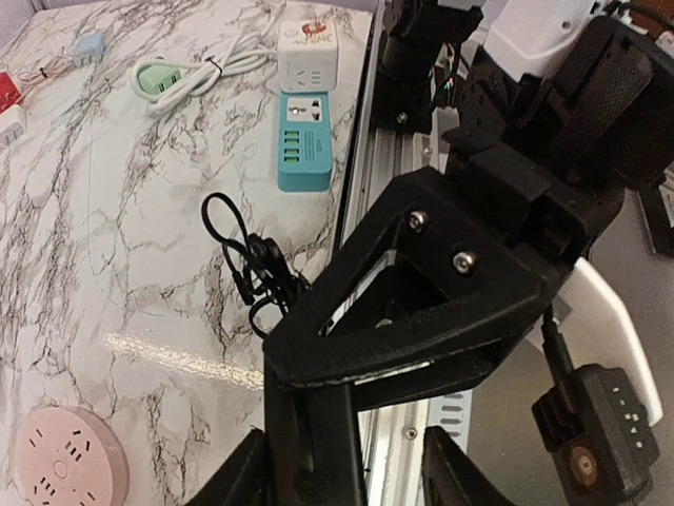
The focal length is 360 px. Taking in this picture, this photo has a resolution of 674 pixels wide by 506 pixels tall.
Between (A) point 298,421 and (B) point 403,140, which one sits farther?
(B) point 403,140

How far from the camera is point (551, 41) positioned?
131 mm

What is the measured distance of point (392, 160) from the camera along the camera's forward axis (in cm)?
35.4

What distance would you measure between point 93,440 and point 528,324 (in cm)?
28.4

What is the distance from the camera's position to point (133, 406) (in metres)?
0.23

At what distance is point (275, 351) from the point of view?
92 millimetres

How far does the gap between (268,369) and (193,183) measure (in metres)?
0.27

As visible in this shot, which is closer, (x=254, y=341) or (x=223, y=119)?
(x=254, y=341)

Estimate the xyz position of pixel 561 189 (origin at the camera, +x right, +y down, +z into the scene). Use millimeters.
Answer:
(71, -23, 99)

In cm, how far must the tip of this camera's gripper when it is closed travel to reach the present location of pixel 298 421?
1.8

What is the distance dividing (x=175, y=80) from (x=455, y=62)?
1.168ft

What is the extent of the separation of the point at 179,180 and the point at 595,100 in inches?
13.05

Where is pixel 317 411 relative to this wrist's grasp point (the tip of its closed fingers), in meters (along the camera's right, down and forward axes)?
(-0.008, -0.013, -0.005)

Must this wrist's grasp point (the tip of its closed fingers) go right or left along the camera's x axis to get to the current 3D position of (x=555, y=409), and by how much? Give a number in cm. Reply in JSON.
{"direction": "right", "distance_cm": 7.3}

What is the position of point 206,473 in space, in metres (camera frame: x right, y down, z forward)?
(-0.105, 0.163, 0.226)

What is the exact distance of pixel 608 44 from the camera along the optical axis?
0.10 meters

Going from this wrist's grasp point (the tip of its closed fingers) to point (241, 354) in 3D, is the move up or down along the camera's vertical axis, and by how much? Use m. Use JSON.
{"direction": "down", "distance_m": 0.021}

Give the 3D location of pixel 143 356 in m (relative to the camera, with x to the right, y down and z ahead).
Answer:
(-0.162, 0.078, 0.251)

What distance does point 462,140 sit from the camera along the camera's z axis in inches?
4.53

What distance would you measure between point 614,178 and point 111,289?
35.7 cm

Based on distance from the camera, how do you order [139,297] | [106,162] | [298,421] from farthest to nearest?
[106,162] > [139,297] > [298,421]

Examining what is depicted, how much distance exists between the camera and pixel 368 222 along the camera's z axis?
114mm

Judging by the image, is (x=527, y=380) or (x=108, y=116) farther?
(x=108, y=116)

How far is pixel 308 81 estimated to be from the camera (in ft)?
1.04

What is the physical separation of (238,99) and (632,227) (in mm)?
534

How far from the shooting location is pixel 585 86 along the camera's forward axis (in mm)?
116

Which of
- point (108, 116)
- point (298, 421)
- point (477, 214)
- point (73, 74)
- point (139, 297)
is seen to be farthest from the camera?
point (73, 74)
